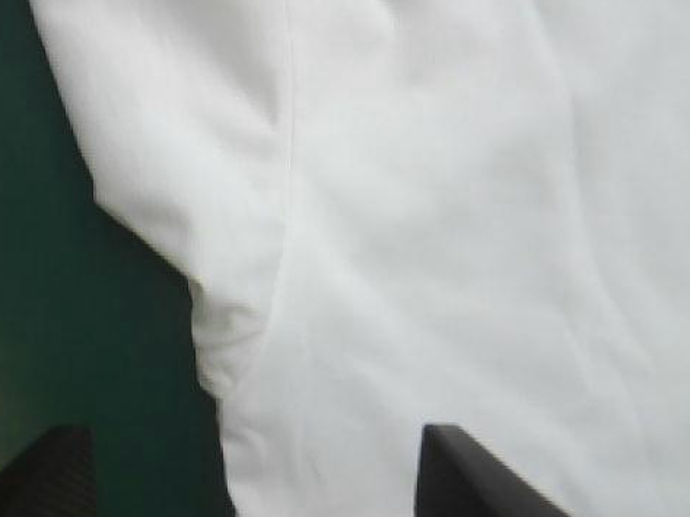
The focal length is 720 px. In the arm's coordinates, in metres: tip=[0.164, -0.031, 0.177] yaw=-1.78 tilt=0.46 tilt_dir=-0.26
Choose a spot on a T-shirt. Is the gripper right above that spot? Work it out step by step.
T-shirt: pixel (432, 190)
Going straight down, the gripper lands at: (250, 419)
Offset right in the picture ~ 0.061 m
Offset up in the picture ~ 0.071 m
Picture right, in the arm's axes = (cos(yaw), sin(yaw)) = (cos(-1.78), sin(-1.78)) = (-0.208, -0.978)
Picture up, in the arm's axes = (-sin(yaw), cos(yaw)) = (0.978, -0.208)
Move = offset right * picture right + offset up * picture up = 0.061 * (-0.208, -0.978) + 0.071 * (0.978, -0.208) = (0.057, -0.074) m
New position = tip + move = (0.164, -0.031) + (0.057, -0.074) = (0.221, -0.105) m
Length of the move = sqrt(0.057**2 + (-0.074)**2) = 0.093 m
Lined up (within 0.02 m)? 0.093 >= 0.02, so no
